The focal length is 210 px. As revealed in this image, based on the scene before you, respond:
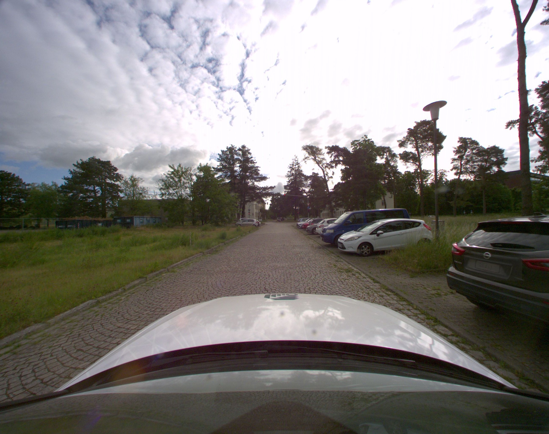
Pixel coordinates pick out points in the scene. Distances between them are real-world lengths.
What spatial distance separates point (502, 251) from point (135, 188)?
6843 centimetres

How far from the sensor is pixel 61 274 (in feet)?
19.3

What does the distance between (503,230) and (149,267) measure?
8.27 metres

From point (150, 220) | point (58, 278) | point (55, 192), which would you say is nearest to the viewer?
point (58, 278)

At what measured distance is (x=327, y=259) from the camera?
7.85 meters

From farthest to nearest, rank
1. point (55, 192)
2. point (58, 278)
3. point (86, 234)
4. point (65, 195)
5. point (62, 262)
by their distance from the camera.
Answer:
point (55, 192), point (65, 195), point (86, 234), point (62, 262), point (58, 278)

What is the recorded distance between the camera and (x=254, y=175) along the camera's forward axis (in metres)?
56.9

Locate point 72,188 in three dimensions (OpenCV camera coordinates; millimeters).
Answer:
(-49666, -6418, 49568)

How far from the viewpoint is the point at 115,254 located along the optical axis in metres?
8.51

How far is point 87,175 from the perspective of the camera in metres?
52.6

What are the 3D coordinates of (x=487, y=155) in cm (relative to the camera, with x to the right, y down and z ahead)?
(4895, -1392, 4799)

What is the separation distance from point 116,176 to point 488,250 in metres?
79.5

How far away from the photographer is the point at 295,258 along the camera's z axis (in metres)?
8.02

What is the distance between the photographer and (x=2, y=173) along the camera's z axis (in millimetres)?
59774

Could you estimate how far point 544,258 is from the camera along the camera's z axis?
7.66ft

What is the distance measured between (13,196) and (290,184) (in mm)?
84848

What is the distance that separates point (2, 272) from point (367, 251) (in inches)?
475

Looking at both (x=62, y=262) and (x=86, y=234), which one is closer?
(x=62, y=262)

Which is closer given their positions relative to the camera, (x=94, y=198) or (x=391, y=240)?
(x=391, y=240)

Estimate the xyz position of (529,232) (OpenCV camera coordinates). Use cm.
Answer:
(355, 23, 290)

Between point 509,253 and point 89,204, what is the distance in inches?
2675

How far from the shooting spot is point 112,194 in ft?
196

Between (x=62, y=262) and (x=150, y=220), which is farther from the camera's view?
(x=150, y=220)
